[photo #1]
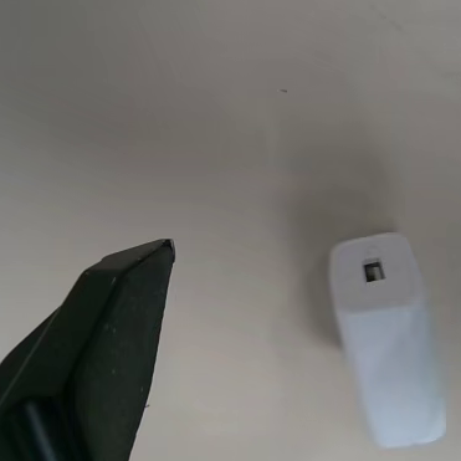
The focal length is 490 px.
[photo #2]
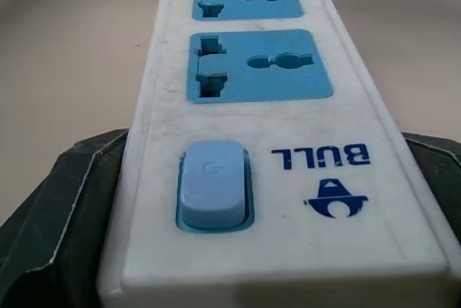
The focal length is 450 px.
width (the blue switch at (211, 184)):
0.4in
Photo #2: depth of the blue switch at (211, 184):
2.7in
